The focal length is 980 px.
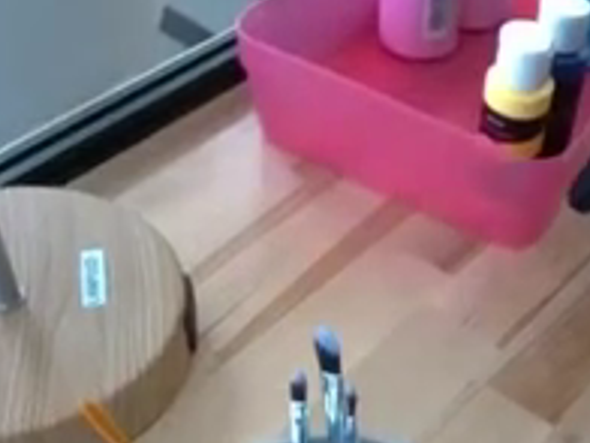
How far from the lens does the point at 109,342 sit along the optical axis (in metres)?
0.42

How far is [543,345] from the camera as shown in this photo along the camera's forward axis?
0.46 metres

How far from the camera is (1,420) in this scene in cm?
39.4

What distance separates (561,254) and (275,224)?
0.486 ft

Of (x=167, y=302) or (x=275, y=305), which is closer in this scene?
(x=167, y=302)

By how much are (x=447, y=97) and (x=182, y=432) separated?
0.27 m

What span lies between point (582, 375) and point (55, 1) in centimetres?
27.7

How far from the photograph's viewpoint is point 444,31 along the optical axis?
0.61 metres

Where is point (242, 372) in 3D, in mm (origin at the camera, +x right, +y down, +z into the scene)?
(-22, 67, 449)

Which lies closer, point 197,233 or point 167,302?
point 167,302

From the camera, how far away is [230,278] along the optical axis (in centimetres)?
49.0

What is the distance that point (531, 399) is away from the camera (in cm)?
43.2

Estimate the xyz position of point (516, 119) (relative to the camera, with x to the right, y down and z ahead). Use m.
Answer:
(0.109, -0.051, 0.481)

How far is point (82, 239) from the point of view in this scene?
18.26 inches

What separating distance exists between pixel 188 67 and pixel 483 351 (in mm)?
247

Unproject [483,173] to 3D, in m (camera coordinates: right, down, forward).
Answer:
(0.092, -0.024, 0.476)

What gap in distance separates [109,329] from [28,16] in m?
0.17

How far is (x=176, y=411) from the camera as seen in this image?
43.3 centimetres

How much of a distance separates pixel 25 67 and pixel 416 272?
24.7 centimetres

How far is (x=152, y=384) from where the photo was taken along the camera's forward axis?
41.8 centimetres
